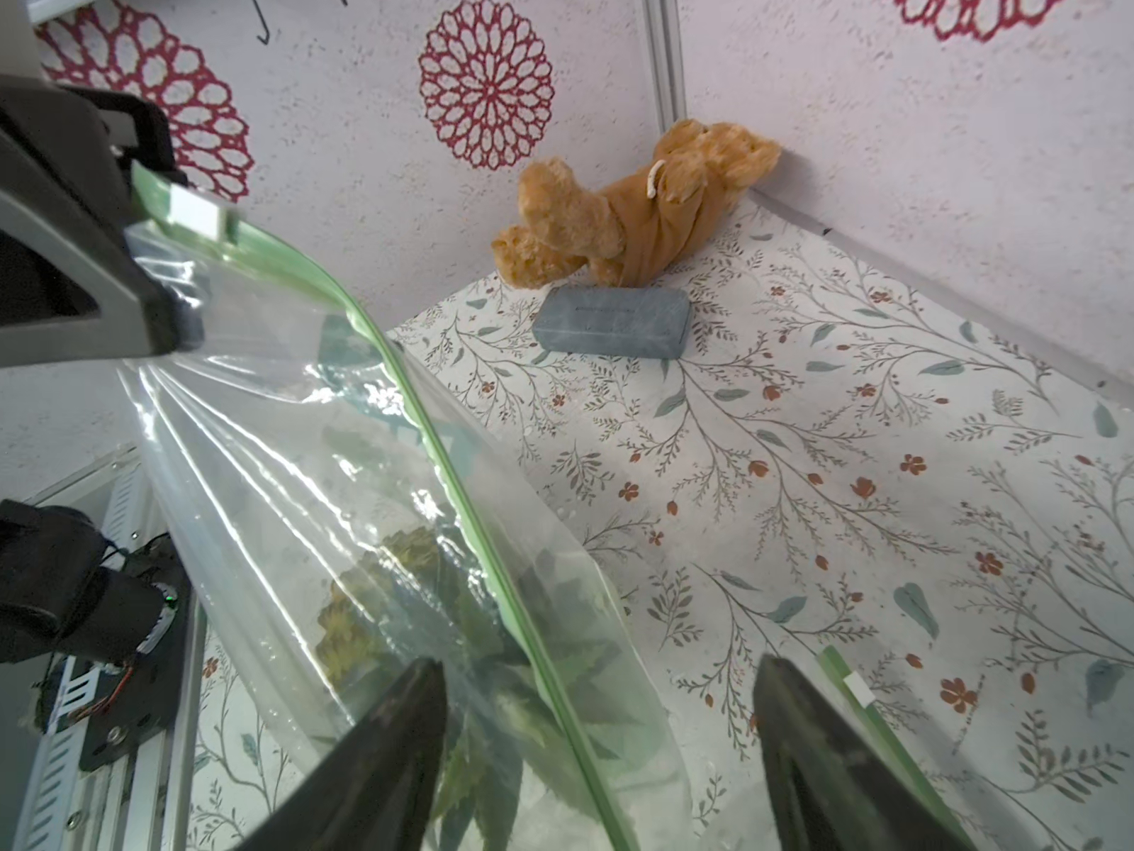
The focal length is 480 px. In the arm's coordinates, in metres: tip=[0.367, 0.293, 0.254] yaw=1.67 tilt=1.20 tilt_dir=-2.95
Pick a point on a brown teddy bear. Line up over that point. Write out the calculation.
Brown teddy bear: at (637, 225)
Going straight down, the gripper lands at: (705, 805)
Offset right in the picture ≈ -0.001 m
Offset up in the picture ≈ 0.426 m
Picture right, in the arm's axes = (cos(yaw), sin(yaw)) = (cos(1.67), sin(1.67)) = (-0.099, 0.995)
Picture up, in the arm's axes = (-sin(yaw), cos(yaw)) = (-0.995, -0.099)
Move = offset right × picture right + offset up × picture up = -0.001 × (-0.099, 0.995) + 0.426 × (-0.995, -0.099) = (-0.424, -0.043) m
Goal = tip + move = (0.367, 0.293) + (-0.424, -0.043) = (-0.057, 0.250) m
Distance to move = √((-0.424)² + (-0.043)²) = 0.426 m
Lined up before moving (within 0.02 m)? 0.426 ≥ 0.02, so no
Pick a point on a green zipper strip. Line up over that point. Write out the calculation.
Green zipper strip: at (254, 249)
Going straight down, the gripper lands at: (705, 805)
Offset right in the picture ≈ -0.071 m
Offset up in the picture ≈ 0.076 m
Picture right, in the arm's axes = (cos(yaw), sin(yaw)) = (cos(1.67), sin(1.67)) = (-0.099, 0.995)
Picture up, in the arm's axes = (-sin(yaw), cos(yaw)) = (-0.995, -0.099)
Move = offset right × picture right + offset up × picture up = -0.071 × (-0.099, 0.995) + 0.076 × (-0.995, -0.099) = (-0.069, -0.078) m
Goal = tip + move = (0.367, 0.293) + (-0.069, -0.078) = (0.298, 0.215) m
Distance to move = √((-0.069)² + (-0.078)²) = 0.104 m
Lined up before moving (within 0.02 m)? 0.104 ≥ 0.02, so no
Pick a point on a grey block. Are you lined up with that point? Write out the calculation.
Grey block: at (594, 320)
Going straight down, the gripper lands at: (705, 805)
Offset right in the picture ≈ -0.059 m
Offset up in the picture ≈ 0.369 m
Picture right, in the arm's axes = (cos(yaw), sin(yaw)) = (cos(1.67), sin(1.67)) = (-0.099, 0.995)
Picture up, in the arm's axes = (-sin(yaw), cos(yaw)) = (-0.995, -0.099)
Move = offset right × picture right + offset up × picture up = -0.059 × (-0.099, 0.995) + 0.369 × (-0.995, -0.099) = (-0.361, -0.095) m
Goal = tip + move = (0.367, 0.293) + (-0.361, -0.095) = (0.006, 0.198) m
Distance to move = √((-0.361)² + (-0.095)²) = 0.373 m
Lined up (within 0.02 m)? 0.373 ≥ 0.02, so no
